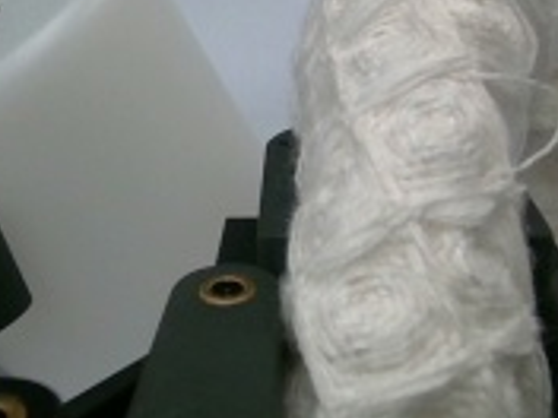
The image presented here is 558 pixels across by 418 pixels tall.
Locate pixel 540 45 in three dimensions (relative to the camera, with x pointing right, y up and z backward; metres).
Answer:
(0.031, 0.019, -0.077)

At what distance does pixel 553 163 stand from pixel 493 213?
44 millimetres

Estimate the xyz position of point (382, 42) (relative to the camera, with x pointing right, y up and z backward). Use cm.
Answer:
(1.1, 1.8, -7.3)

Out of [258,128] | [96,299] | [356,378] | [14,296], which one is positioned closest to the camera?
[356,378]

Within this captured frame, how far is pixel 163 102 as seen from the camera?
0.492ft

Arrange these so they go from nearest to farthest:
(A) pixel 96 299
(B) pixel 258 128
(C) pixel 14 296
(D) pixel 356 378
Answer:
(D) pixel 356 378
(C) pixel 14 296
(A) pixel 96 299
(B) pixel 258 128

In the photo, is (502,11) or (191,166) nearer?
(502,11)

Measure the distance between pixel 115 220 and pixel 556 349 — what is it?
0.332 feet

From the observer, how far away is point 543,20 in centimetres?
7.7

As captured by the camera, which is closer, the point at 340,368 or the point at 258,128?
the point at 340,368

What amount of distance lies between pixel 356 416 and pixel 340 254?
0.58 inches

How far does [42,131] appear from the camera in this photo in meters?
0.13

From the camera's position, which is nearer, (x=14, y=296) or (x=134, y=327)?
(x=14, y=296)

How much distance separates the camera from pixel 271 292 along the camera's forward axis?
0.251 feet

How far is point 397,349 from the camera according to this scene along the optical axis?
0.06 meters

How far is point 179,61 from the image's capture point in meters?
0.15

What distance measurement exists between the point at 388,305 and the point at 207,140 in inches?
4.15

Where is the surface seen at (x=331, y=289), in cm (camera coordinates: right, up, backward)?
(0.5, -0.8, -6.7)

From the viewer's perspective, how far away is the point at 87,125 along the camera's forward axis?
0.454 ft

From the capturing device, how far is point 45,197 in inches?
5.56

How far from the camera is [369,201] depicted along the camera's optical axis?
0.07 meters

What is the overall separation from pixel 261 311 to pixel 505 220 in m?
0.03
